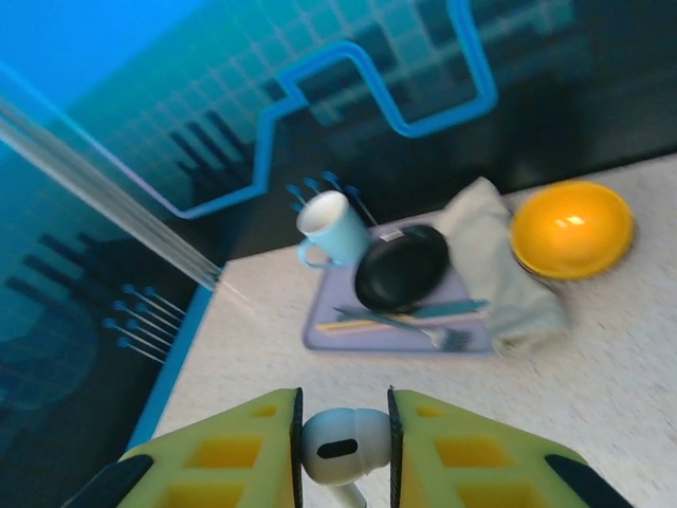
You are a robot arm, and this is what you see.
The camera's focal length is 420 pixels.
**I'd like to know which is nearer the camera: the white earbud at (341, 438) or the cloth at (497, 266).
A) the white earbud
B) the cloth**
A

**Distance of the cup at (330, 227) from the lens?
A) 59.4 centimeters
B) 37.8 centimeters
C) 93.3 centimeters
D) 24.1 centimeters**
A

**Which one is more in the foreground, the tray at (321, 337) or the yellow bowl at (571, 227)?
A) the yellow bowl
B) the tray**
A

**Given 90 centimeters, is the black plate at (402, 266) nearer the camera than that?
A) No
B) Yes**
B

**How far does the white earbud at (341, 438) sit from the yellow bowl at (571, 227)?
A) 23.4 centimeters
B) 12.0 centimeters
C) 45.5 centimeters
D) 6.2 centimeters**
C

**Which lies at a shorter distance from the camera: the spot at pixel (240, 42) or the spot at pixel (585, 42)?
A) the spot at pixel (585, 42)
B) the spot at pixel (240, 42)**
A

**Would the spot at pixel (231, 345) be more than 180 centimeters from the camera in this shot?
A) Yes
B) No**
B

